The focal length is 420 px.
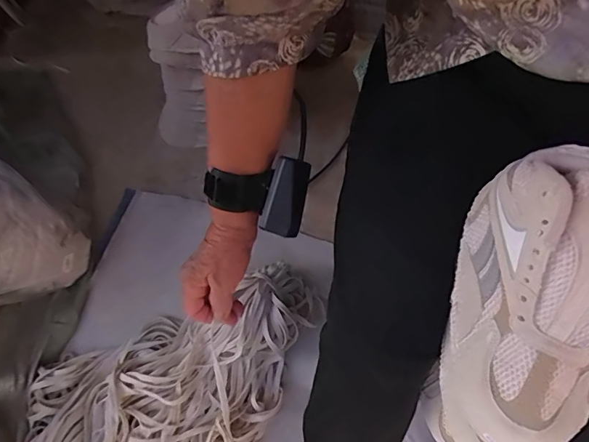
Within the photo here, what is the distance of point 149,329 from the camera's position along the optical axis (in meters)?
0.671

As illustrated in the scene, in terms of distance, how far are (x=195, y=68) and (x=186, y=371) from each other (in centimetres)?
43.3

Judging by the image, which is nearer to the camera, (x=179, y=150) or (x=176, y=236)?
(x=176, y=236)

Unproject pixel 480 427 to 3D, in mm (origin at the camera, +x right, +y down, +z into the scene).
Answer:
(129, 142, 281)

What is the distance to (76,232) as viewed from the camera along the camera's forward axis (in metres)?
0.690

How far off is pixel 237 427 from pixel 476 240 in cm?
46.1

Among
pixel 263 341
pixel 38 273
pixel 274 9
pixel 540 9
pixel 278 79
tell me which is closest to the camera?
pixel 540 9

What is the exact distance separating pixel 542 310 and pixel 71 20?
1103 millimetres

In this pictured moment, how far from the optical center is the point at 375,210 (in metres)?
0.393

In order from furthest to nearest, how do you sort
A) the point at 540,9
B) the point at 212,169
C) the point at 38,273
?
the point at 38,273 → the point at 212,169 → the point at 540,9

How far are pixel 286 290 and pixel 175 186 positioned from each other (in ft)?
1.038

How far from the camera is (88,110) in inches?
37.61

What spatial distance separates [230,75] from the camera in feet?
1.090

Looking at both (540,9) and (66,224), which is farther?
(66,224)

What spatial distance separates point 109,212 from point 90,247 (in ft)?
0.280

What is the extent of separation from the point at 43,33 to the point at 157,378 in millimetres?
833

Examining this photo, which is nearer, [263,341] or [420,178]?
[420,178]

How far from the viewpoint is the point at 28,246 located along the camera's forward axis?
0.639 m

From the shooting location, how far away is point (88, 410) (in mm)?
600

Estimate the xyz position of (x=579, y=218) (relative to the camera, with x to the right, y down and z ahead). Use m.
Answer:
(0.174, -0.002, 0.244)

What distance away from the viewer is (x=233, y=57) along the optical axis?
1.061 ft

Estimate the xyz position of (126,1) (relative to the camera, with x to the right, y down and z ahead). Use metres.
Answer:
(-0.375, -0.489, 0.955)

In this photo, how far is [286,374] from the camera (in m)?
0.645
